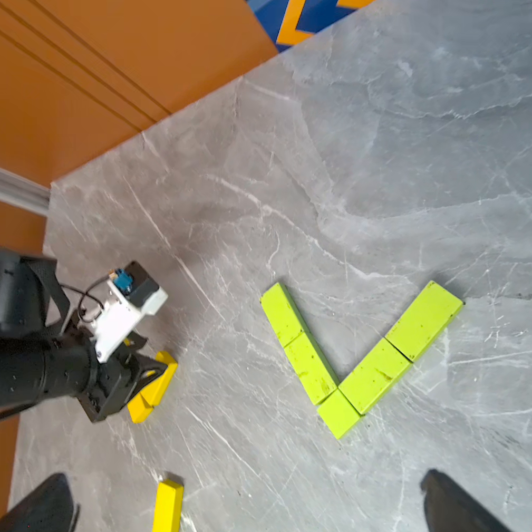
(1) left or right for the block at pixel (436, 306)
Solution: right
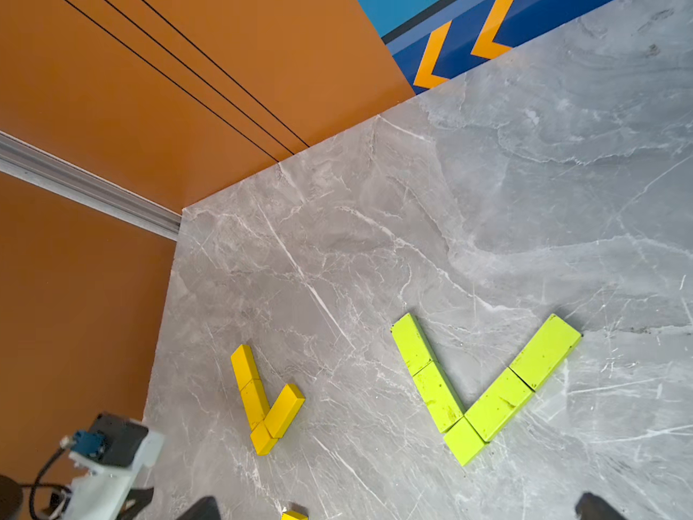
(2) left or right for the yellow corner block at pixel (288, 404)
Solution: left
